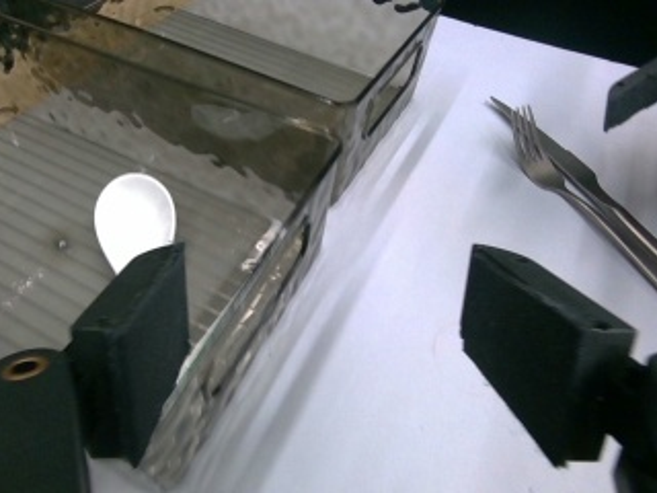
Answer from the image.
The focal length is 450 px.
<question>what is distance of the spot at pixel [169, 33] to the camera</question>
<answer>15.2 inches</answer>
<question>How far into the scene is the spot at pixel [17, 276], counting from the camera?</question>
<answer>8.7 inches</answer>
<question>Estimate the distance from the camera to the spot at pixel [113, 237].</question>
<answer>9.2 inches</answer>
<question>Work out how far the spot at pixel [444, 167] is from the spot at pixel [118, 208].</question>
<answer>8.4 inches</answer>
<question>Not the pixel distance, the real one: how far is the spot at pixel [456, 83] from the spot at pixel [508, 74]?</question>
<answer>1.9 inches</answer>
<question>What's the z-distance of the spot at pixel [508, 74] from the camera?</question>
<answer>15.3 inches</answer>
